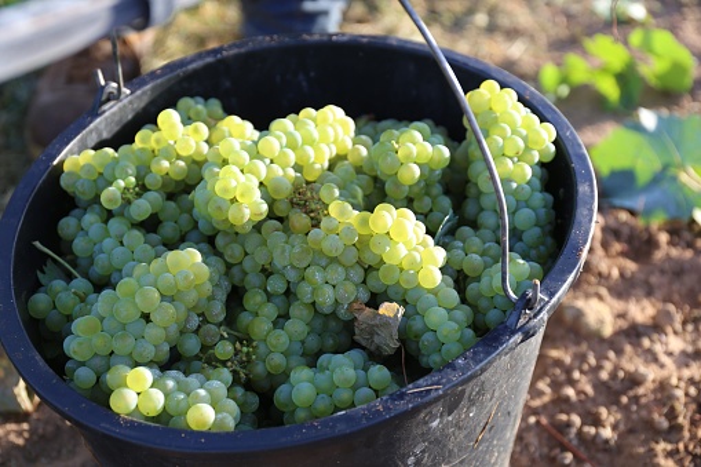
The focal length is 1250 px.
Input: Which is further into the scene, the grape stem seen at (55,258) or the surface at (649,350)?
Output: The surface at (649,350)
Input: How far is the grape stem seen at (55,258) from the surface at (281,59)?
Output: About 189 mm
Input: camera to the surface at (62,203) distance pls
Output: About 708 mm
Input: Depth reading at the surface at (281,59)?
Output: About 766 mm
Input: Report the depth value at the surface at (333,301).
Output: About 641 mm
